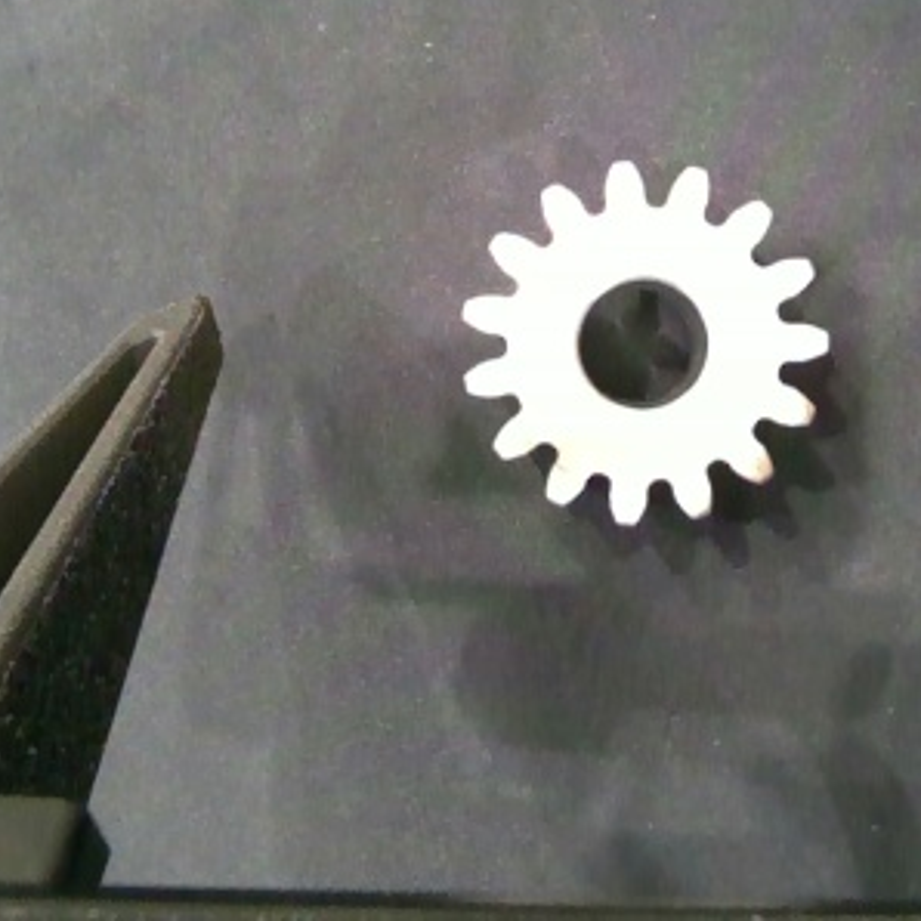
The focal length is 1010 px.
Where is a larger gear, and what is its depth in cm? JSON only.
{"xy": [638, 242], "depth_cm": 12.1}
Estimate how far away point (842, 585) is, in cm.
14.4
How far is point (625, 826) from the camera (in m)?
0.147
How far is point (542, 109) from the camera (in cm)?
14.6
